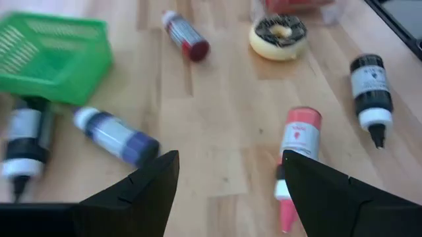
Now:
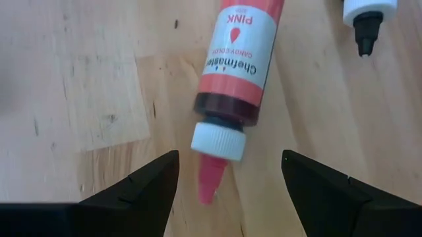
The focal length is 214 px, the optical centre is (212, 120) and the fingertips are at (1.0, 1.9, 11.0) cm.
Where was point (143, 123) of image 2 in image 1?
[244, 184]
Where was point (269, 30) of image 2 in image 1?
[315, 133]
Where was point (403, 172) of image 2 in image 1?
out of view
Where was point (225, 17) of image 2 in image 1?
[290, 127]
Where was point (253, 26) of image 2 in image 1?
[306, 131]
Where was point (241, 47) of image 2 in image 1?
[301, 141]
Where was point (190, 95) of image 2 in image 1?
[271, 168]
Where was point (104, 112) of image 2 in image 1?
[222, 176]
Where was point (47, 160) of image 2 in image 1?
[190, 201]
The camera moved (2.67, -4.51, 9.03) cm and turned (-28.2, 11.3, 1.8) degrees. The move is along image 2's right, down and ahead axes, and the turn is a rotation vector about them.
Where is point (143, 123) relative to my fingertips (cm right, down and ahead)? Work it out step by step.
Match in image 1: (244, 184)
Lens distortion: small
With the camera's turn undone = (244, 184) rotated by (28.2, -11.3, -1.8) degrees = (201, 76)
Parallax in x = 201 - 143 = 58 px
Pixels from centre = 201 - 212 = -11 px
Depth = (focal length * move right - pixels from centre * move ahead) / parallax = (214 * 2.67 - (-11) * 9.03) / 58 = (571.38 - (-99.33)) / 58 = 670.71 / 58 = 11.6 cm
Right of the camera = (x - centre x) * depth / focal length = (143 - 212) * 11.6 / 214 = -3.7 cm
Down from the camera = (y - centre y) * depth / focal length = (123 - 120) * 11.6 / 214 = 0.2 cm
From the fingertips = (right, down, depth) - fingertips = (-3.7, 0.2, 11.6) - (1.0, 1.9, 11.0) = (-4.7, -1.7, 0.6) cm
If I closed now, would that point be between the fingertips? maybe
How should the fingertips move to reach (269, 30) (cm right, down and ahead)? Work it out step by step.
Match in image 1: (315, 133)
Lens distortion: small
With the camera's turn undone = (315, 133) rotated by (28.2, -11.3, -1.8) degrees = (272, 22)
Parallax in y = 22 - 30 = -8 px, too small to triangulate
Depth by eye ≈ 9.9 cm
Right of the camera = (x - centre x) * depth / focal length = (269 - 212) * 9.9 / 214 = 2.6 cm
Down from the camera = (y - centre y) * depth / focal length = (30 - 120) * 9.9 / 214 = -4.2 cm
From the fingertips = (right, down, depth) - fingertips = (2.6, -4.2, 9.9) - (1.0, 1.9, 11.0) = (1.6, -6.1, -1.1) cm
If I closed now, would that point be between the fingertips? no
